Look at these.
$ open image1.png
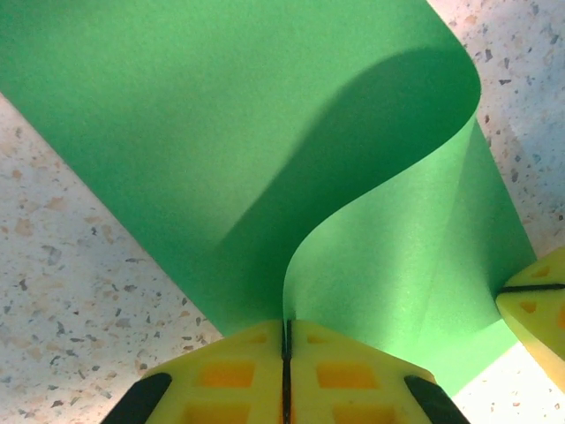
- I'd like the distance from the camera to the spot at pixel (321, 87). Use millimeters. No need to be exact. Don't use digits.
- Ninety millimetres.
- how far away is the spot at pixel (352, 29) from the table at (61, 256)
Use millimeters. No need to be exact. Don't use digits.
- Ninety-three millimetres.
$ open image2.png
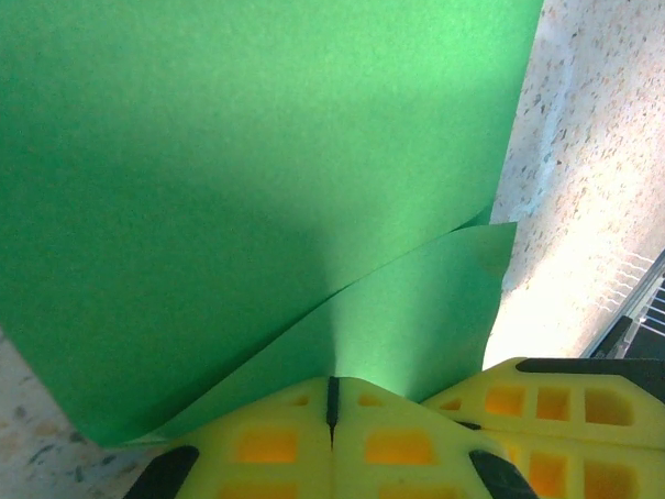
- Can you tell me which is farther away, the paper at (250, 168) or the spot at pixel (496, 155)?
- The spot at pixel (496, 155).
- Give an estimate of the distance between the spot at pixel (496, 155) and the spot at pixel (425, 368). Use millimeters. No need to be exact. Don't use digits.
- Sixty-one millimetres.
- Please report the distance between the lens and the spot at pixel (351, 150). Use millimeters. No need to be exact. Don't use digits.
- Sixty-nine millimetres.
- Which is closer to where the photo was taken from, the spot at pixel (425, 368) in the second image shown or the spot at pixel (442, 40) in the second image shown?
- The spot at pixel (442, 40) in the second image shown.
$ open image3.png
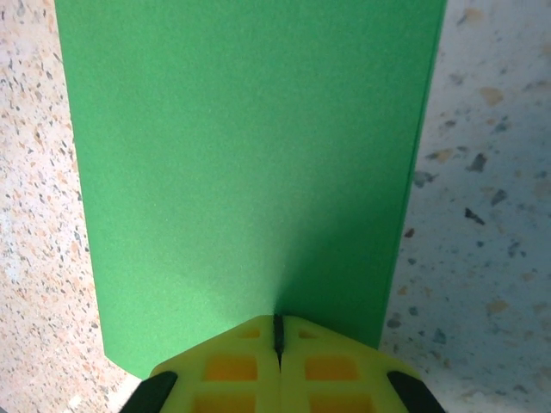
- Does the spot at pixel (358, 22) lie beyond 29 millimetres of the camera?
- Yep.
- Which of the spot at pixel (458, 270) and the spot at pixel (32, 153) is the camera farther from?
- The spot at pixel (32, 153).
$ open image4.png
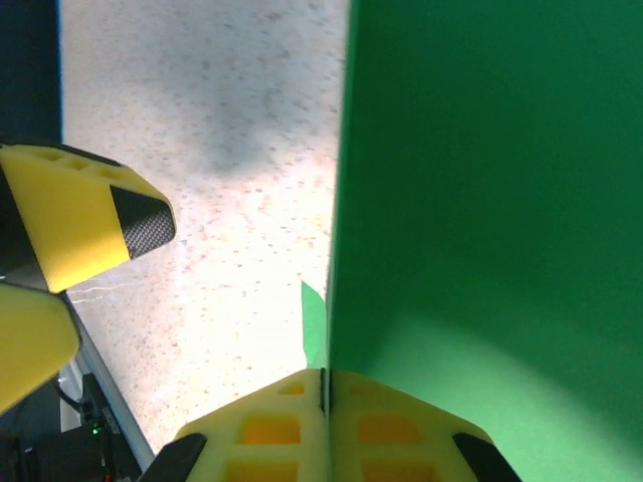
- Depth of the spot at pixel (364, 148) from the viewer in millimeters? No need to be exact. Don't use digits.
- One hundred twenty-nine millimetres.
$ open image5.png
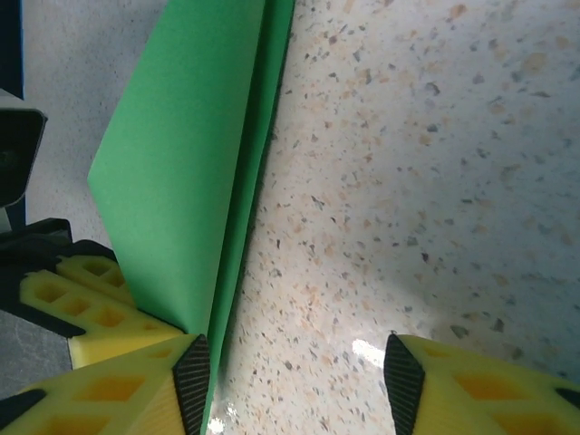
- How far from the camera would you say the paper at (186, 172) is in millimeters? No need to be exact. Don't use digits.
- One hundred twenty millimetres.
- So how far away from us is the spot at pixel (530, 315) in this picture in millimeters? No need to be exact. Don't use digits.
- Eighty-two millimetres.
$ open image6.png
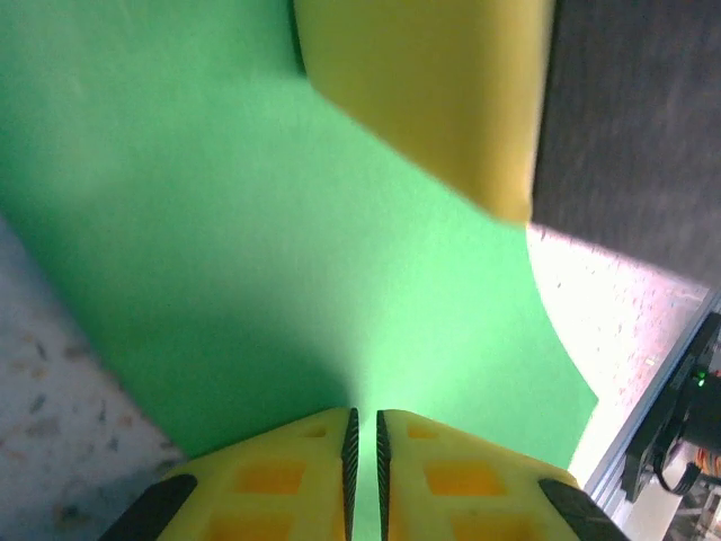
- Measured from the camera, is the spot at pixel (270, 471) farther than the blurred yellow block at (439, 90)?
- Yep.
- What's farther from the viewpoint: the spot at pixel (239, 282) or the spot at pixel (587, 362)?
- The spot at pixel (587, 362).
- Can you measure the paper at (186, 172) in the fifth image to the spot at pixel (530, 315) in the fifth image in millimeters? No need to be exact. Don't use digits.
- One hundred seven millimetres.
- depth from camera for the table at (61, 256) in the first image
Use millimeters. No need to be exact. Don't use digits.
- Eighty-three millimetres.
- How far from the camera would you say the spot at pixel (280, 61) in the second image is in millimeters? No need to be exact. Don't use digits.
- Fifty-three millimetres.
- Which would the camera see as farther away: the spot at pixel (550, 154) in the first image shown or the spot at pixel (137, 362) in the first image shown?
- The spot at pixel (550, 154) in the first image shown.
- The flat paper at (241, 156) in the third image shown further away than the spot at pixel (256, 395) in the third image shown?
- Yep.
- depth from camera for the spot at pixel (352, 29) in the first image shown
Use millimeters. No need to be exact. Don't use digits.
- Eighty-eight millimetres.
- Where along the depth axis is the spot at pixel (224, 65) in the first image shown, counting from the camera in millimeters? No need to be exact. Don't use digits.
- Eighty-two millimetres.
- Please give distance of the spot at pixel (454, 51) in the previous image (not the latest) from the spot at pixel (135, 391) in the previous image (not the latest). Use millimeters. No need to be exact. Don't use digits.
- One hundred eight millimetres.
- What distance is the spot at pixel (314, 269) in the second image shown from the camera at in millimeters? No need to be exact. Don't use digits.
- Seventy-four millimetres.
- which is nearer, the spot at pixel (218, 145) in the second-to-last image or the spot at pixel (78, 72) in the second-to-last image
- The spot at pixel (218, 145) in the second-to-last image.
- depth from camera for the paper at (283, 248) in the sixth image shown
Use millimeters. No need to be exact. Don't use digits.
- Sixty-nine millimetres.
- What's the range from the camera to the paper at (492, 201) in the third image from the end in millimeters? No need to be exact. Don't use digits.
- One hundred two millimetres.
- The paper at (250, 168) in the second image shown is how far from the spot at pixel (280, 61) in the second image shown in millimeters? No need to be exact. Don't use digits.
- Fourteen millimetres.
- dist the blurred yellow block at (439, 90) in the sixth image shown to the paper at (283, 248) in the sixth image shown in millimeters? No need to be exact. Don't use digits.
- Thirty-five millimetres.
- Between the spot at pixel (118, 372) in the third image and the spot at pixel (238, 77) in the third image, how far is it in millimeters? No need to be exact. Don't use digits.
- One hundred thirty-seven millimetres.
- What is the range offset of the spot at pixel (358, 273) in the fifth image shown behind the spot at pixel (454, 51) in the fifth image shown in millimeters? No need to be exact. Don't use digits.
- Twenty-four millimetres.
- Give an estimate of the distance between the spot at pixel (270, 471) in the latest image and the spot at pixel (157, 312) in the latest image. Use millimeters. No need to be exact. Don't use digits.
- Thirty millimetres.
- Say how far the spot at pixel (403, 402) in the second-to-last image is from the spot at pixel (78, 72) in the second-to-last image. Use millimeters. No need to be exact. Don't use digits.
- Three hundred sixty-eight millimetres.
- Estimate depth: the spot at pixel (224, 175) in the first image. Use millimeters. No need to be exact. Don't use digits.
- Eighty-eight millimetres.
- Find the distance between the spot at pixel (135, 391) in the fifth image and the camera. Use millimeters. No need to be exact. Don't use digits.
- Sixty-six millimetres.
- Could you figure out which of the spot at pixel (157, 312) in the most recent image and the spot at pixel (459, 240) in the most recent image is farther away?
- The spot at pixel (459, 240) in the most recent image.
